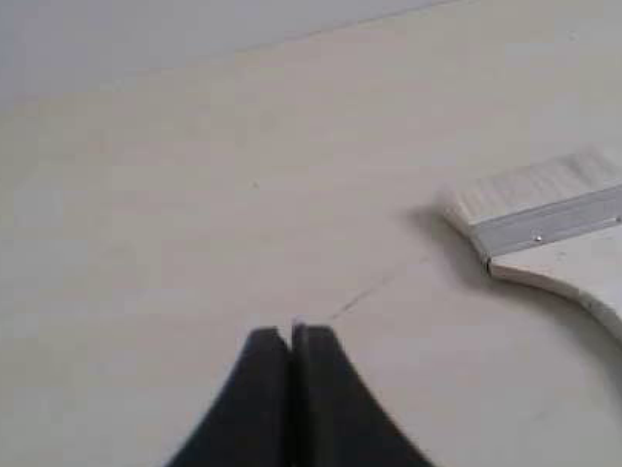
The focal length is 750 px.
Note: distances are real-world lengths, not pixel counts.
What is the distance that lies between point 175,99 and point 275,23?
117 mm

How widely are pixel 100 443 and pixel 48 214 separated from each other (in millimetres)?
224

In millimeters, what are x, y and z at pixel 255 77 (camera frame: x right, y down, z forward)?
(-47, -133, 636)

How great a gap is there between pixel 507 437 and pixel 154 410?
0.160 meters

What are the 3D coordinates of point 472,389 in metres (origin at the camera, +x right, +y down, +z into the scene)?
(0.069, 0.066, 0.332)

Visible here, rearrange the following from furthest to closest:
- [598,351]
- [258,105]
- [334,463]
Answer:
1. [258,105]
2. [598,351]
3. [334,463]

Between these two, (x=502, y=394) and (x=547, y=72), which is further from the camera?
(x=547, y=72)

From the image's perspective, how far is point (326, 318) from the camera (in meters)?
0.385

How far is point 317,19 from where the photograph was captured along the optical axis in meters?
0.670

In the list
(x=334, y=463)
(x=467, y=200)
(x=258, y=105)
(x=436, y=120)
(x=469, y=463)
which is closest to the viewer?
(x=334, y=463)

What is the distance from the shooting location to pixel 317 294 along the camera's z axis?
401mm

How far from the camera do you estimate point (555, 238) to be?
1.297ft

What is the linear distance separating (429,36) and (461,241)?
10.66 inches

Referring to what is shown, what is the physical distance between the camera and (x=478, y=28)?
0.613 meters

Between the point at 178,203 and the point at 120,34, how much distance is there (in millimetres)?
248

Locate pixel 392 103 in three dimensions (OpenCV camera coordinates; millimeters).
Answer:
(59, -94, 547)

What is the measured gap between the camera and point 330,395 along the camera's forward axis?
0.094 metres

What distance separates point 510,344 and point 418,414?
5.5 centimetres

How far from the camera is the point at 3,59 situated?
68.3 centimetres

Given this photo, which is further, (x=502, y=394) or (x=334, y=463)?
(x=502, y=394)

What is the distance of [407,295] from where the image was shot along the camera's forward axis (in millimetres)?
386

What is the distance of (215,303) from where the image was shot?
0.415m

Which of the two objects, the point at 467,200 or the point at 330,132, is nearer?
the point at 467,200
